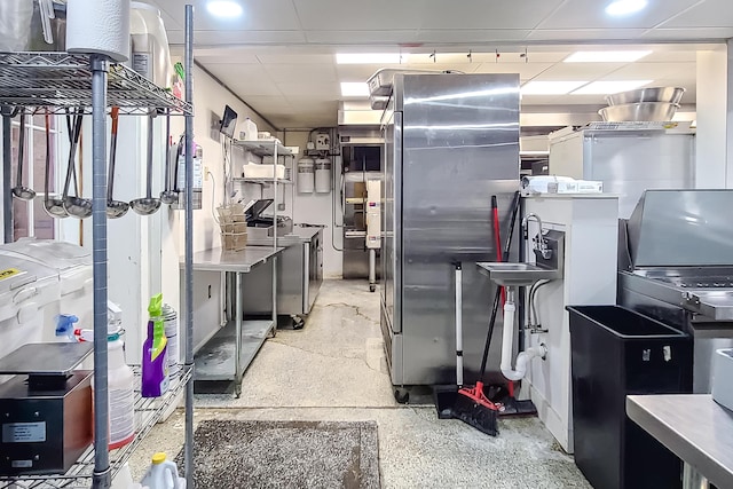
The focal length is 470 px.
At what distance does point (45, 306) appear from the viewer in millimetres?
1500

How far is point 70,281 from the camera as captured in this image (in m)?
1.59

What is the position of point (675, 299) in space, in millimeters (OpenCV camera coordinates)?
(1363, 243, 2057)

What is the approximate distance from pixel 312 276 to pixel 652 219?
3939mm

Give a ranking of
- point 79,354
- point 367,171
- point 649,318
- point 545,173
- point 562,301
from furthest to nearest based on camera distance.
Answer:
point 367,171 > point 545,173 > point 562,301 > point 649,318 > point 79,354

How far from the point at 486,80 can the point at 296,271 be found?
9.51 ft

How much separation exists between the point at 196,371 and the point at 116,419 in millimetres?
2193

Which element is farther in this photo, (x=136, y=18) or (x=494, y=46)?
(x=494, y=46)

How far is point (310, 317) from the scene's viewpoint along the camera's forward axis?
18.0 ft

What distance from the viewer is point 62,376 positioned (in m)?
1.11

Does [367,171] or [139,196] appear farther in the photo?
[367,171]

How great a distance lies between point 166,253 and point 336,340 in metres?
2.10

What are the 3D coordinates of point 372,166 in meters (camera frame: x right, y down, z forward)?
(0.11, -1.32, 7.89)

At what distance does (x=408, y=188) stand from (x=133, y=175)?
5.47ft

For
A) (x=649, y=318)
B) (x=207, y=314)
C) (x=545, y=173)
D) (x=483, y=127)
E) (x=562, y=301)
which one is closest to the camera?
(x=649, y=318)

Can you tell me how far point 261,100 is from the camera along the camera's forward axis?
6.12 m

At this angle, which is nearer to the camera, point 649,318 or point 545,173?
point 649,318

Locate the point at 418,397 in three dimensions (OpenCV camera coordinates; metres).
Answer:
(0.36, 1.06, 3.22)

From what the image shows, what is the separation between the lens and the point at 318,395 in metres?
3.24

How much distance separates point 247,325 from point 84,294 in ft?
9.99

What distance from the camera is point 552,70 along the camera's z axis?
15.9 feet

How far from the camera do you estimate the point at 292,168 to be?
8.07 m

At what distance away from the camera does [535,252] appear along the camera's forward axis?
115 inches
